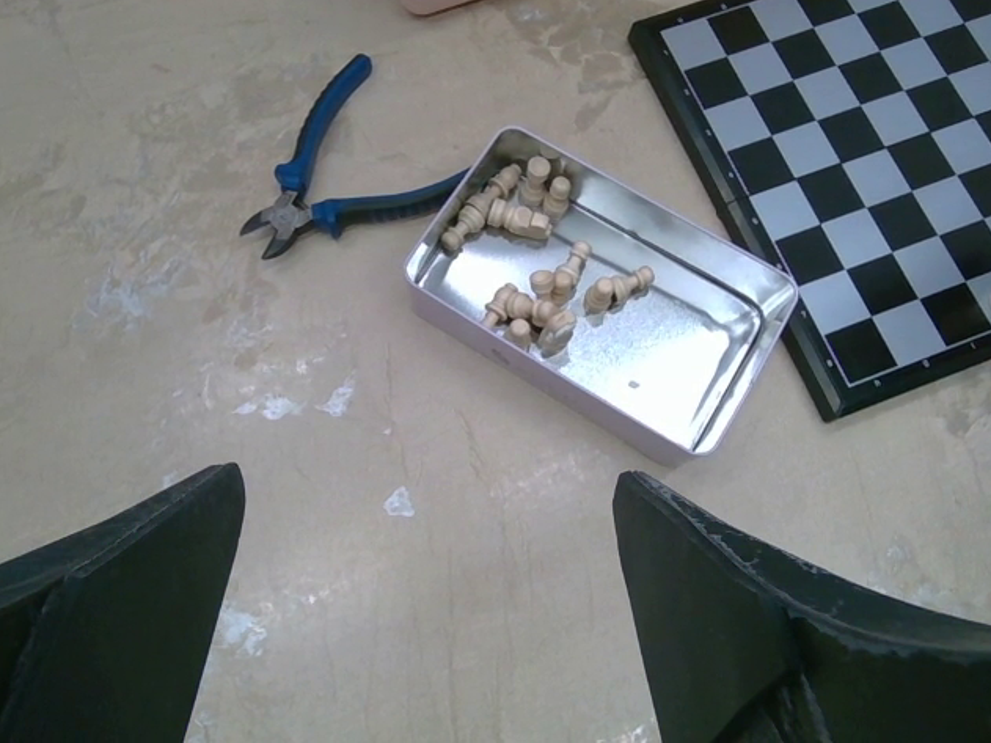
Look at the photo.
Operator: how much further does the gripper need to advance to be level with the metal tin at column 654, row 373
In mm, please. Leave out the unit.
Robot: 186
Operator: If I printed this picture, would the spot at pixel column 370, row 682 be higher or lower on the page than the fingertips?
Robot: Lower
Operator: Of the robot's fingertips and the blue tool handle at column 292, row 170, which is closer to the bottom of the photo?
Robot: The robot's fingertips
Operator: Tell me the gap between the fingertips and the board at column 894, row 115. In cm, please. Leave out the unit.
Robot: 44.0
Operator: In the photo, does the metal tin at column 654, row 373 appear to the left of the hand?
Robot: No
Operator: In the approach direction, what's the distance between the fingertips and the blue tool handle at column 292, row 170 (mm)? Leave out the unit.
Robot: 289
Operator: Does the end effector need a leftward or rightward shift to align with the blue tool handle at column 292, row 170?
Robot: left
